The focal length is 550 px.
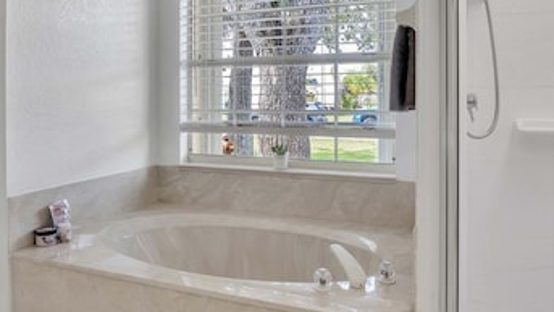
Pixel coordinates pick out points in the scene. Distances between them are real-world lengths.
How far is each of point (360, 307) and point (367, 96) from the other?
1.42 meters

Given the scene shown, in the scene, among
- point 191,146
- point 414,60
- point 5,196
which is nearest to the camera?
point 414,60

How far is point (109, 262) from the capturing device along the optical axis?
2.27 meters

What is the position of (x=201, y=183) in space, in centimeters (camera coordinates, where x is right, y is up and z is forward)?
(-46, -16, 330)

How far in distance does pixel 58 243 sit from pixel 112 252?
302 millimetres

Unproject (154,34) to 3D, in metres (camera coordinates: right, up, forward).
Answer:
(-0.77, 0.76, 3.34)

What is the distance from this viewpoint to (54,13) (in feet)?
8.33

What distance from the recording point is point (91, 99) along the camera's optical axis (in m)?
2.82

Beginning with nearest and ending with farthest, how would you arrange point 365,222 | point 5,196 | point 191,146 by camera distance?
point 5,196, point 365,222, point 191,146

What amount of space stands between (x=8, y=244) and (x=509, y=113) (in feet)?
7.33

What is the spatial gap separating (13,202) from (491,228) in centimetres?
209

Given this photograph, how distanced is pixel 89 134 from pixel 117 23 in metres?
0.66

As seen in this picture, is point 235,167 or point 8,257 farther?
point 235,167

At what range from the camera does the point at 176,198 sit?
11.0 ft

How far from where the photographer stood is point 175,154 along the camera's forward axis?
338 cm

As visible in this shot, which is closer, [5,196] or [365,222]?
[5,196]

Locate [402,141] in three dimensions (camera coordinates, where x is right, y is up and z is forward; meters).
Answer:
(0.63, 0.08, 2.85)

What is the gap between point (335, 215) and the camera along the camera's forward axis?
2.99 meters

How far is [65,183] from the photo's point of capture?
8.80ft

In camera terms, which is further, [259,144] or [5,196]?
[259,144]

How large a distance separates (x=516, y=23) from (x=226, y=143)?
172 cm

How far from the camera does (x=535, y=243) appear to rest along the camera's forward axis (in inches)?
95.5

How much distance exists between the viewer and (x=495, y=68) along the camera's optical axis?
2.37 m
